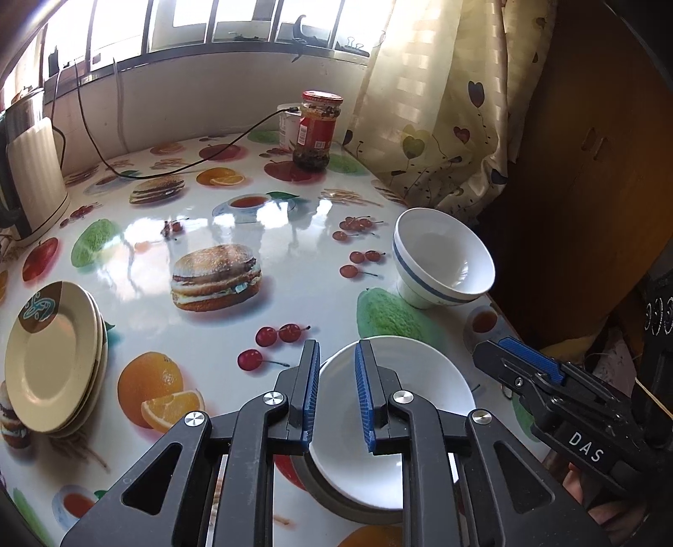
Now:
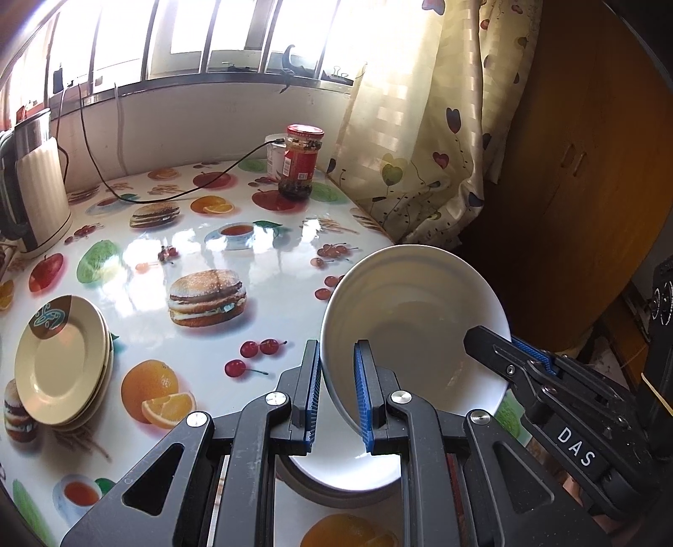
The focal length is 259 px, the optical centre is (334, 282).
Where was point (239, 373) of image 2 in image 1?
[255, 365]
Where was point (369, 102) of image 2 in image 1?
[387, 72]
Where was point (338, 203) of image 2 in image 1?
[358, 174]
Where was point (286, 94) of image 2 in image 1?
[298, 63]
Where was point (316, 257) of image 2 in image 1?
[339, 230]
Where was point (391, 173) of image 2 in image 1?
[412, 146]
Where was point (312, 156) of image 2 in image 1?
[330, 123]
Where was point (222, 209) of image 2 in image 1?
[232, 181]
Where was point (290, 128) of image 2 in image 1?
[306, 94]
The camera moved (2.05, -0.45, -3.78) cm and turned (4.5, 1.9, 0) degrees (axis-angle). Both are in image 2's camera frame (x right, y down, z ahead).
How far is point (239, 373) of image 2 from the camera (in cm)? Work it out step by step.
In image 1: (255, 365)
Lens distortion: too large to triangulate
Estimated depth ≈ 22.4 cm
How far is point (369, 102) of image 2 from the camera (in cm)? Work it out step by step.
In image 1: (387, 72)
Lens distortion: too large to triangulate
Estimated depth ≈ 48.5 cm
